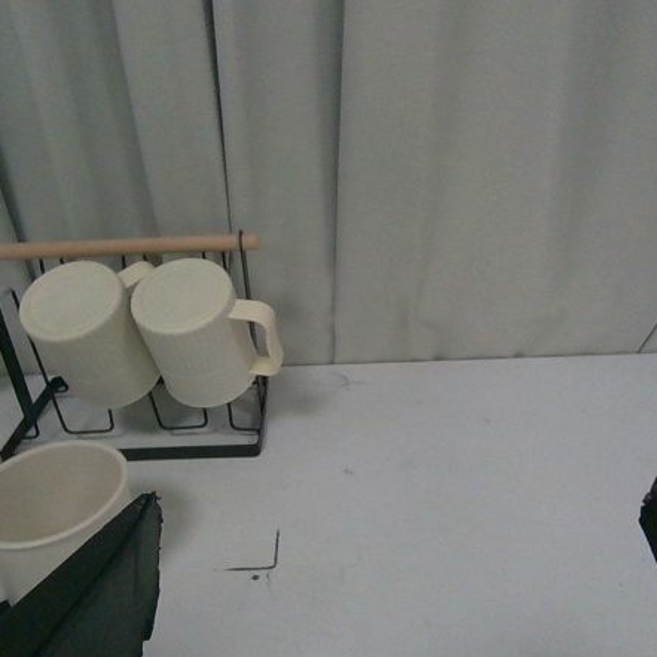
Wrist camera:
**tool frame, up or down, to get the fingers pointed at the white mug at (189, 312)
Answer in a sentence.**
In gripper coordinates, pointing straight at the white mug at (189, 312) requires the gripper to move down.

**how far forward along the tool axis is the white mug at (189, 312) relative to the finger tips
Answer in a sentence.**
The axial distance from the jaws to the white mug at (189, 312) is 30.7 cm.

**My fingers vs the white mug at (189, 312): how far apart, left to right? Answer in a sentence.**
The sideways correction needed to align the end effector with the white mug at (189, 312) is 11.0 cm to the left.

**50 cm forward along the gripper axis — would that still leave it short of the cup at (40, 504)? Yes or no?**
no

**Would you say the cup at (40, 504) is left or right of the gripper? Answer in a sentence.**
For alignment with the cup at (40, 504), the direction of travel is left.

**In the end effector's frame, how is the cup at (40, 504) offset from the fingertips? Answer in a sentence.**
The hand-frame displacement from the fingertips to the cup at (40, 504) is 20.7 cm to the left, 21.5 cm down and 22.3 cm forward.

